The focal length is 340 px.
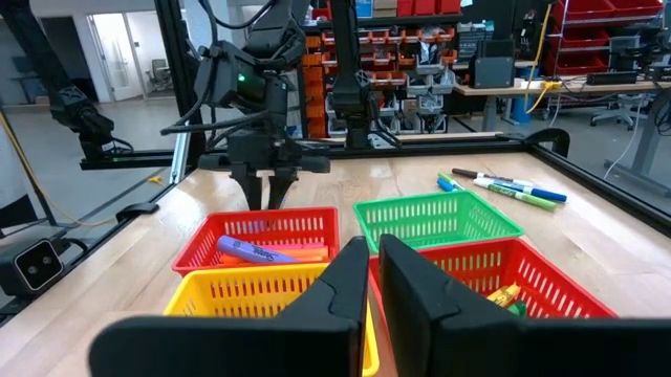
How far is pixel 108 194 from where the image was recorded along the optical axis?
310.8 centimetres

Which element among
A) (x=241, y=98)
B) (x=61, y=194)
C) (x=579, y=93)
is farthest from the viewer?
(x=61, y=194)

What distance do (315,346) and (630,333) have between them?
3.3cm

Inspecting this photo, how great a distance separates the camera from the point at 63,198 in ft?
10.028

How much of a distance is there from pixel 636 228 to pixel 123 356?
55.7 cm

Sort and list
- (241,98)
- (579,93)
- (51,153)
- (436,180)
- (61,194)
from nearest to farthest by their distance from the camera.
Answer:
(241,98), (436,180), (579,93), (61,194), (51,153)

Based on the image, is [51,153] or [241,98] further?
[51,153]

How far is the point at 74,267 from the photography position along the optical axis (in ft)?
1.361

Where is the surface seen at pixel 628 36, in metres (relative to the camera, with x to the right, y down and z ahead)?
(2.717, -1.441, 3.178)

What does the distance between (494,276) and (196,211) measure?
0.444 metres

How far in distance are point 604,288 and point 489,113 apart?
2247 mm

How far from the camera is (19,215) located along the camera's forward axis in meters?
2.698

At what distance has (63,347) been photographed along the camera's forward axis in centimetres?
29.8

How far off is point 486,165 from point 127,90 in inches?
199.48

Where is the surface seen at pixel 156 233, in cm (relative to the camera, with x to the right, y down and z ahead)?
(-25.7, 6.1, 48.7)

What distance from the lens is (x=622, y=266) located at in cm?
36.1

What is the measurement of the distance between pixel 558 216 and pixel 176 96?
728mm

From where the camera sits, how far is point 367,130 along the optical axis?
74.3 cm

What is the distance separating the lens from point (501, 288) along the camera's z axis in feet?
1.075

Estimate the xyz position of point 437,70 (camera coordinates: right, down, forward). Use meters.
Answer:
(0.625, -0.745, 2.130)

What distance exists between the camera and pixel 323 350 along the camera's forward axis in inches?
1.45

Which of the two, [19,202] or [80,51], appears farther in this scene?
[80,51]

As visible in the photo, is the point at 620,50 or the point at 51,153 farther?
the point at 51,153
